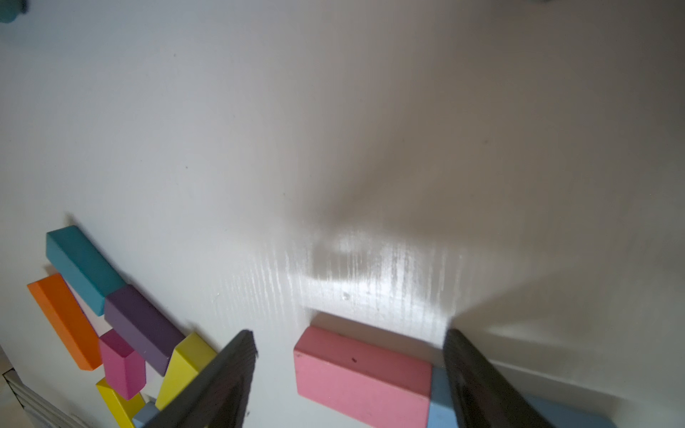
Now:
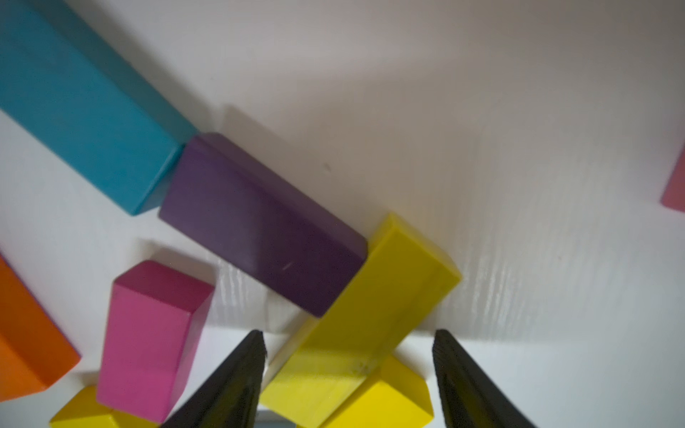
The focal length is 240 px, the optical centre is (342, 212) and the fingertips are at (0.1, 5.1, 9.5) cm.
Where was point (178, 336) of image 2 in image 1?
[123, 365]
